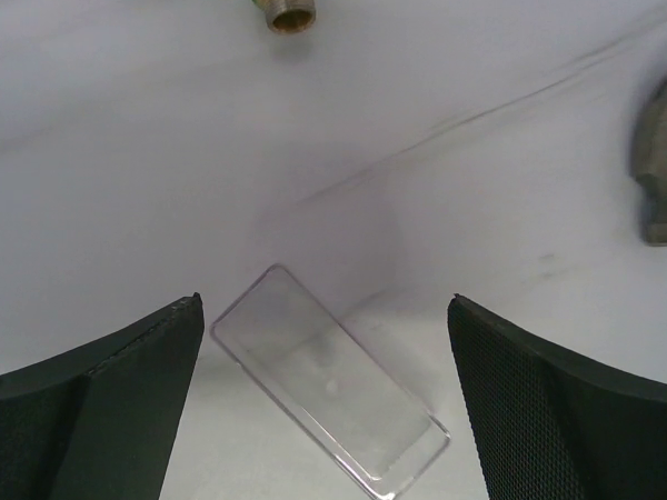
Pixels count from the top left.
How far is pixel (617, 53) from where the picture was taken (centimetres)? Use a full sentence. The distance from the camera to pixel (617, 53) is 19.5 centimetres.
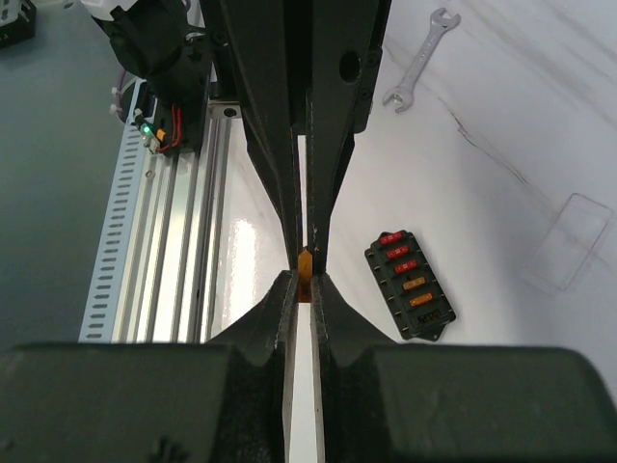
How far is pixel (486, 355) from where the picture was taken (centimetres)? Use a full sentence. The distance from the camera to pixel (486, 355) is 3.3 centimetres.
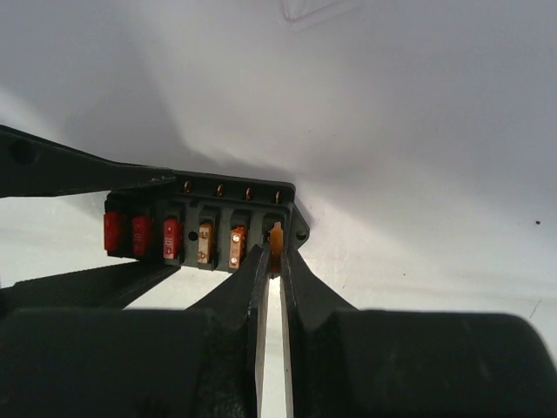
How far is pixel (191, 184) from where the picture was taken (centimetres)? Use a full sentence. The distance from the camera to pixel (191, 184) is 17.6 centimetres.
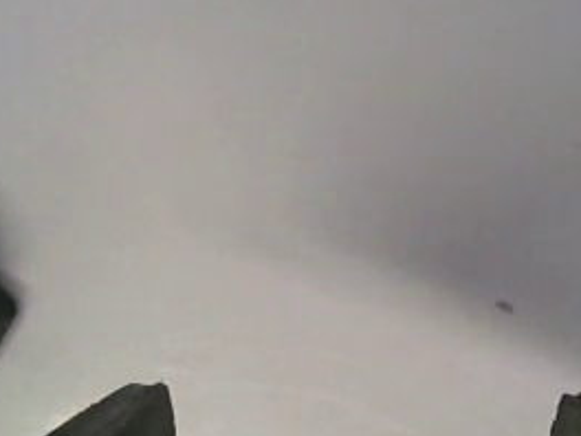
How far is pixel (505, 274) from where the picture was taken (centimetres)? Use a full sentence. The distance from the camera to pixel (505, 274) is 17.9 centimetres.
